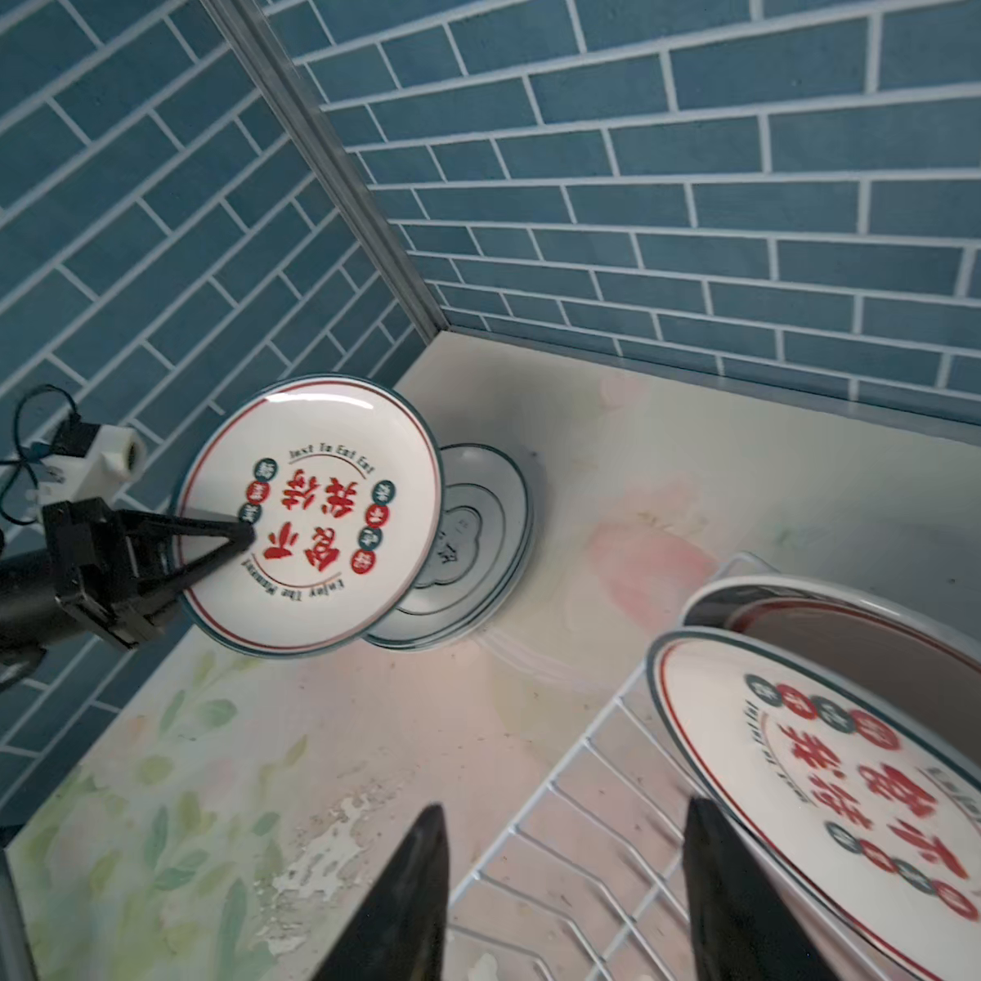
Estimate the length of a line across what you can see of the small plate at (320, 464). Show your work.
True size: about 19.0 cm
Edges: (297, 379), (323, 649)
Size in pixels = sqrt((323 - 297)^2 + (649 - 379)^2) = 271 px
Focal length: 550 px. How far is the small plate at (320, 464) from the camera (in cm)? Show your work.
Distance from the camera = focal length * true size / size in pixels = 550 * 19.0 / 271 = 38.6 cm
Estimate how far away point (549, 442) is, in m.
0.571
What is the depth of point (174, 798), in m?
0.508
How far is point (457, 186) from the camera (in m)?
0.572
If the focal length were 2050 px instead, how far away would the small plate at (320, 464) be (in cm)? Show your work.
Distance from the camera = focal length * true size / size in pixels = 2050 * 19.0 / 271 = 143.7 cm
